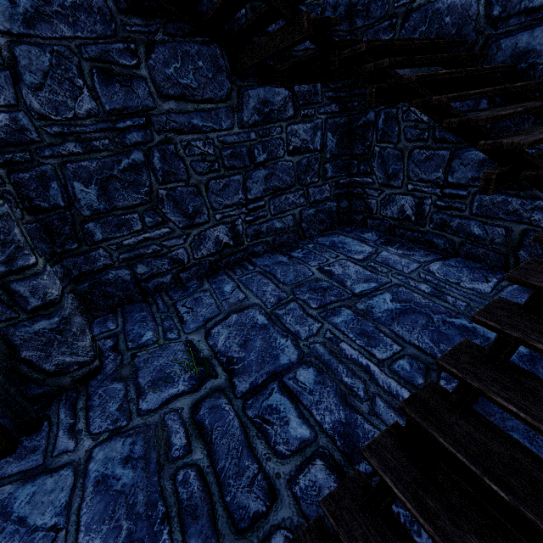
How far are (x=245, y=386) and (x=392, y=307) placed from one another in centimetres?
232

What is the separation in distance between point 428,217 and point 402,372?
131 inches

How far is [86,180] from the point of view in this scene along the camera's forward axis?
398 cm

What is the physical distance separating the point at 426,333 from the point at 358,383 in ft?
3.93

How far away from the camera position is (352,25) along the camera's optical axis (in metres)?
4.92

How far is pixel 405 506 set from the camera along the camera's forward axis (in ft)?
4.85

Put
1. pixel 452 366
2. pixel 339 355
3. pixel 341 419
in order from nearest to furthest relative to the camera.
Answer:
pixel 452 366
pixel 341 419
pixel 339 355

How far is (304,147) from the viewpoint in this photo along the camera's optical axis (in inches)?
217

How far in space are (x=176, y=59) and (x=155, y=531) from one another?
5435mm

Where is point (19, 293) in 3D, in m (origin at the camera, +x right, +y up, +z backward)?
(-2.55, -0.22, -2.75)

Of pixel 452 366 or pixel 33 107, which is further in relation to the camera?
pixel 33 107

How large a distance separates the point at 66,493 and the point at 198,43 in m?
5.61

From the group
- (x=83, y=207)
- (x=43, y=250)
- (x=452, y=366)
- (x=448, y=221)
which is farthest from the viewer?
(x=448, y=221)

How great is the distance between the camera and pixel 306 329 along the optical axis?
12.3ft

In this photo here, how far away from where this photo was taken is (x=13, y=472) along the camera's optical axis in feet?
8.46

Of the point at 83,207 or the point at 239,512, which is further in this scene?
the point at 83,207

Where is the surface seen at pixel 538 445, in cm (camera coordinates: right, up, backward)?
(215, -141, -219)

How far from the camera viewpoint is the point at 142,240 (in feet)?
15.3

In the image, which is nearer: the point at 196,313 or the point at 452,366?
the point at 452,366

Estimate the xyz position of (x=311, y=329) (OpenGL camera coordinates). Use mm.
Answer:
(553, -797, -3723)

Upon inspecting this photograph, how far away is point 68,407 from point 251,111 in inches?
200

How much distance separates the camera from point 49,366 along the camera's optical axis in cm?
314

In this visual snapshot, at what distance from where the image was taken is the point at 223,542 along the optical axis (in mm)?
1940
